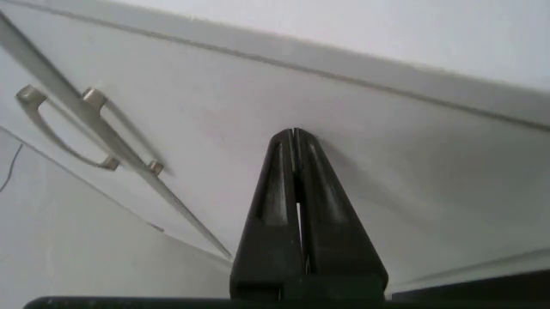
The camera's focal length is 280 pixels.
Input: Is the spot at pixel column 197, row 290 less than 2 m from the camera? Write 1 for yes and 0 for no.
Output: 1
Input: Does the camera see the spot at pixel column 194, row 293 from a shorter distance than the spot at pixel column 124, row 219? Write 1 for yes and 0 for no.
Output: 1
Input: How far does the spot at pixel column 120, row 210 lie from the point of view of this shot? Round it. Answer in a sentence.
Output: It's roughly 0.91 m from the lens.
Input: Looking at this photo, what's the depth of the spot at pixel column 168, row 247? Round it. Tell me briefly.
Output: Maybe 0.84 m.
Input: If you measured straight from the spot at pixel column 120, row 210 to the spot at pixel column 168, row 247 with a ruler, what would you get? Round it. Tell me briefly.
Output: roughly 0.22 m
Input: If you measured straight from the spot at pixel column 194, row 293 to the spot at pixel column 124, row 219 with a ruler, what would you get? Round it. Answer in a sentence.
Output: I get 0.34 m.
